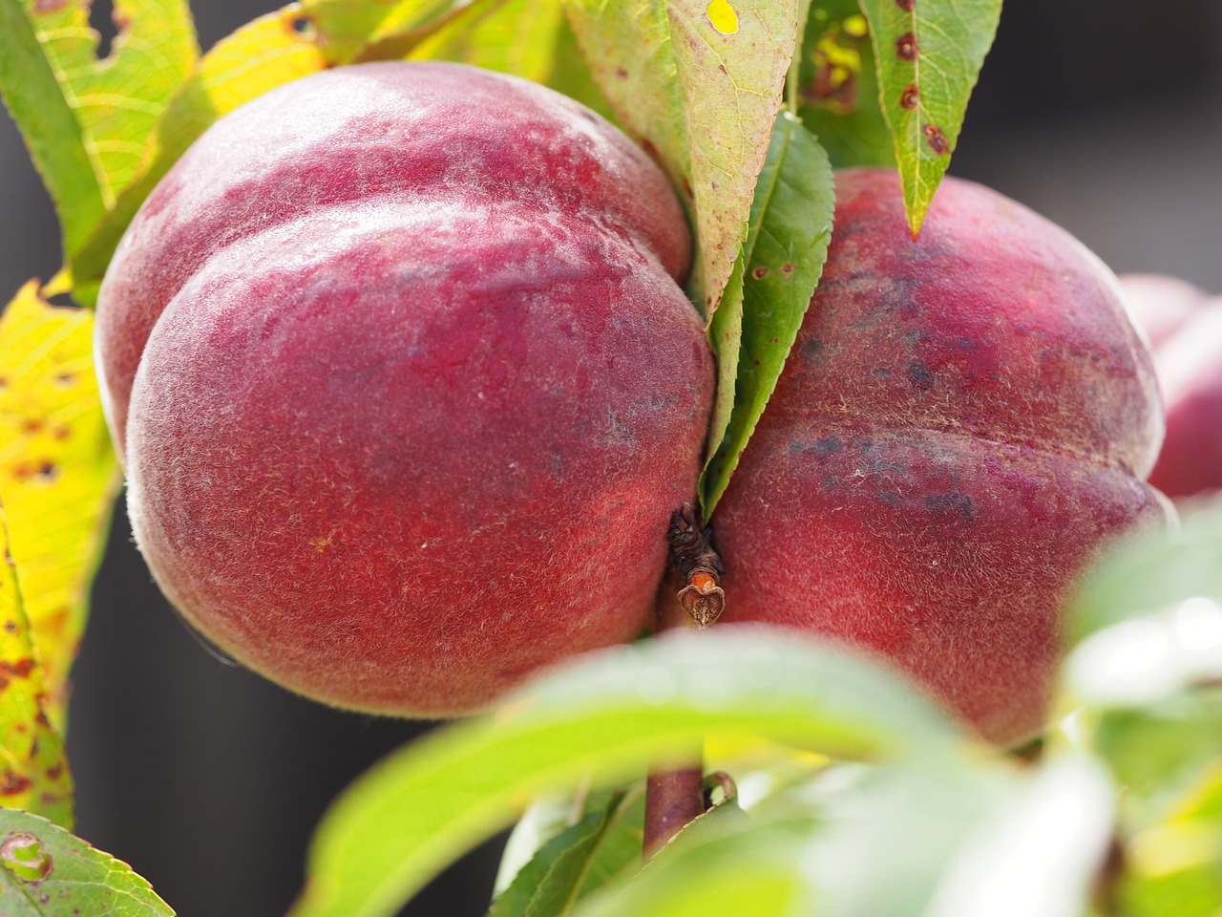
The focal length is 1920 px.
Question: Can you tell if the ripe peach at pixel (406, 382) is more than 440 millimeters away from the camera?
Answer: Nope.

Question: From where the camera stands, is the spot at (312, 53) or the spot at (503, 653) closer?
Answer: spot at (503, 653)

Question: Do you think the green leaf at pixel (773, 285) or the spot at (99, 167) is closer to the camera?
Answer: green leaf at pixel (773, 285)

